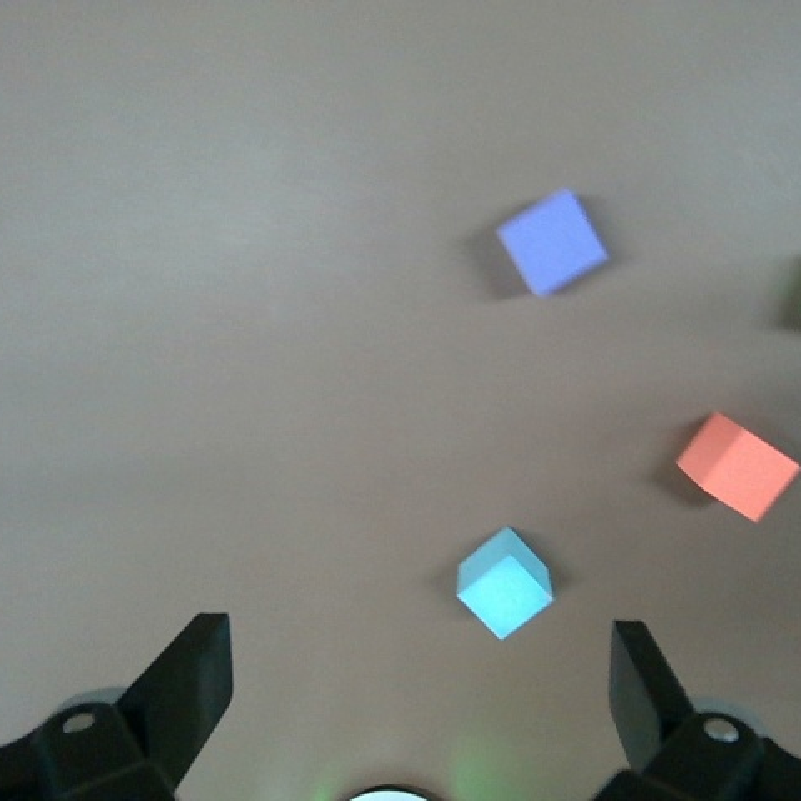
Looking down the gripper's axis, the fingertips are behind the purple block at 551,242 by 0.34 m.
Straight-line range from the fingertips to the orange block at 726,459: 0.43 m.
Viewed through the wrist-mounted camera, the purple block at 551,242 is displaced vertically from the gripper's boresight by 0.16 m up.
The purple block at 551,242 lies to the gripper's right.
